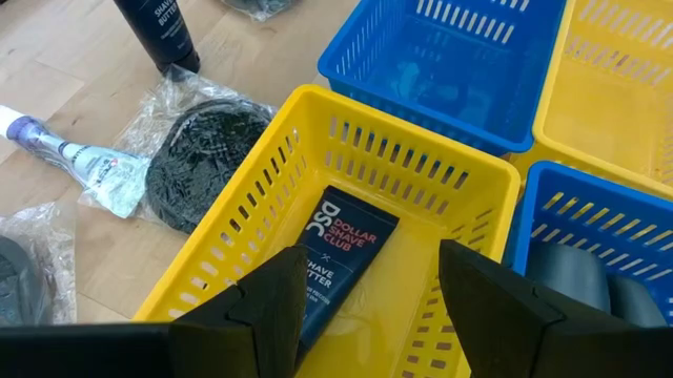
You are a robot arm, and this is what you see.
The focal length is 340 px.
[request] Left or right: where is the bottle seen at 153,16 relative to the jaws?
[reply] left
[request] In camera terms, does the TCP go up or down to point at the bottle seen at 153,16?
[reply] up
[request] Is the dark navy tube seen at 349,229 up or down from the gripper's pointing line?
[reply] down
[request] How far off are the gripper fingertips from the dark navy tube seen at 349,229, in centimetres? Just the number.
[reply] 7.5
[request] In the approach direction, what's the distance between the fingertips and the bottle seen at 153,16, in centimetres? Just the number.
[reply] 12.3
